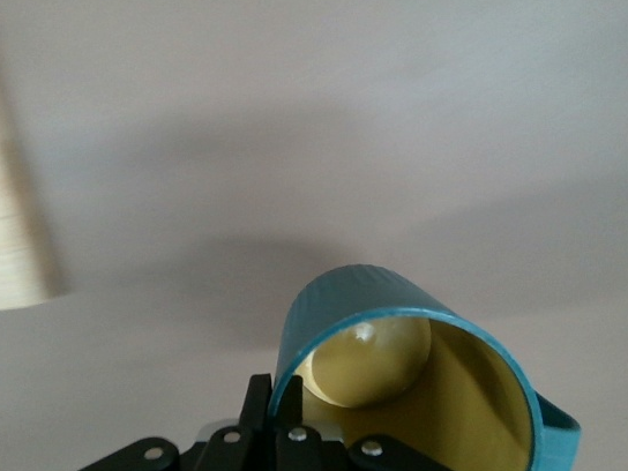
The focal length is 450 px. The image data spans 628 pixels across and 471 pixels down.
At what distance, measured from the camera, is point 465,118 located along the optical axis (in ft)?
0.906

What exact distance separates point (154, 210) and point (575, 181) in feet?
0.901

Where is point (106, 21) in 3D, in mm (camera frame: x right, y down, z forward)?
(-127, -131, 270)

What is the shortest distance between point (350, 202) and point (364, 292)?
137mm

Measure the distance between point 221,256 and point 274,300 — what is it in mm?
48

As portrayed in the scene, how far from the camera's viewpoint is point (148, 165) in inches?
11.52

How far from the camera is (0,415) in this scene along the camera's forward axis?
0.351m

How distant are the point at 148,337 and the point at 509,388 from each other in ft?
0.853

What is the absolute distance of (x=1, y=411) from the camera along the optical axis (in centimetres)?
35.1

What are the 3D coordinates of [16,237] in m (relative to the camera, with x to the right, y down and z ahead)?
(-0.200, 0.001, 0.294)

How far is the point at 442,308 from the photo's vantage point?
0.147 metres

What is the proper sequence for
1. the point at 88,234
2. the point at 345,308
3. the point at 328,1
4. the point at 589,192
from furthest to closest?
the point at 88,234, the point at 589,192, the point at 328,1, the point at 345,308

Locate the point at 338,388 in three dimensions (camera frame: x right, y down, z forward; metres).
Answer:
(0.012, 0.075, 0.218)

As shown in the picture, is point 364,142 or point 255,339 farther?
point 255,339

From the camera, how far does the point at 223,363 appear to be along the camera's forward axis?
0.330 metres

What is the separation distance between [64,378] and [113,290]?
0.089m

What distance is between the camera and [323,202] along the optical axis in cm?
29.4

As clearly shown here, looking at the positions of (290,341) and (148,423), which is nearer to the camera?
(290,341)

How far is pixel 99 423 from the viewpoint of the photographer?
34.9cm

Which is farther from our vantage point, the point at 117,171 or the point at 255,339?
the point at 255,339

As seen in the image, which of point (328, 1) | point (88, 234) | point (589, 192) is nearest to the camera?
point (328, 1)

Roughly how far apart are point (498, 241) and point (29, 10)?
33.0 cm

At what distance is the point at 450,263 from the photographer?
0.990ft
